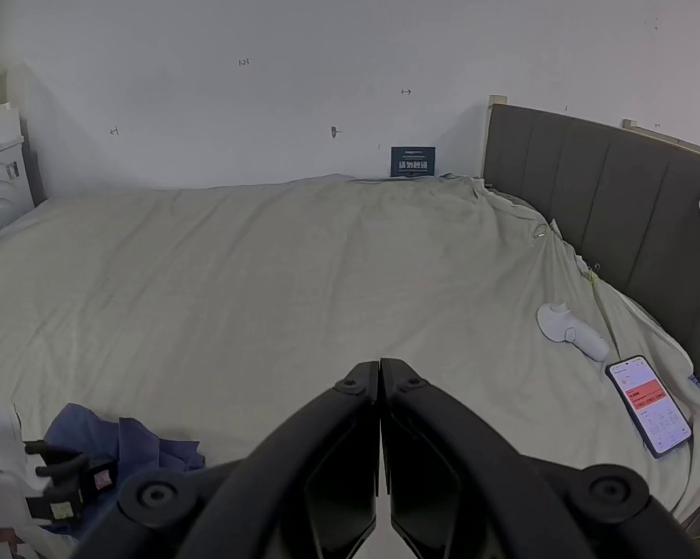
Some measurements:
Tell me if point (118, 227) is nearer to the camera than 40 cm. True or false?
False
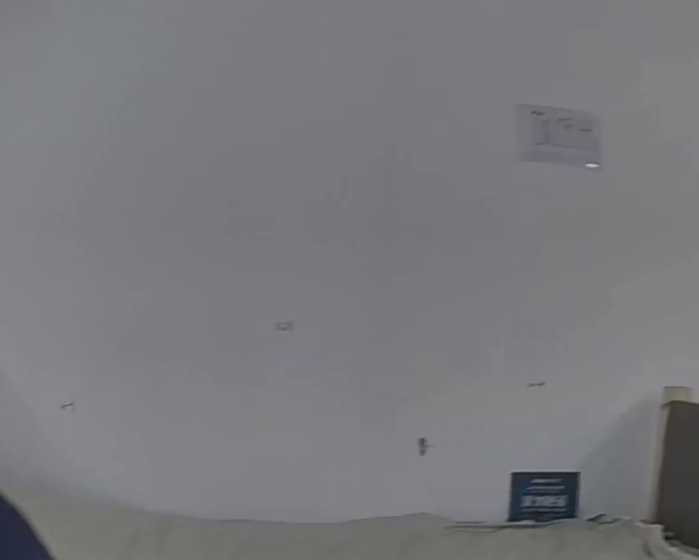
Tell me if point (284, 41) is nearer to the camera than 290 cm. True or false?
True
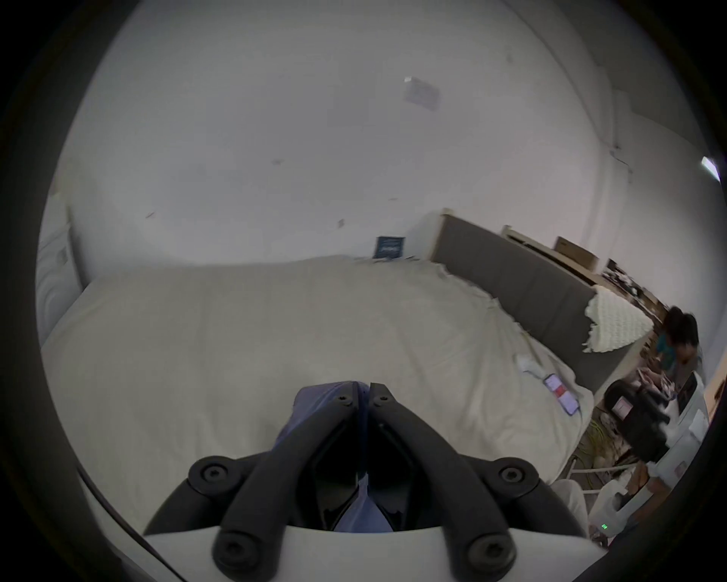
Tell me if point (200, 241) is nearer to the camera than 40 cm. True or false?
False
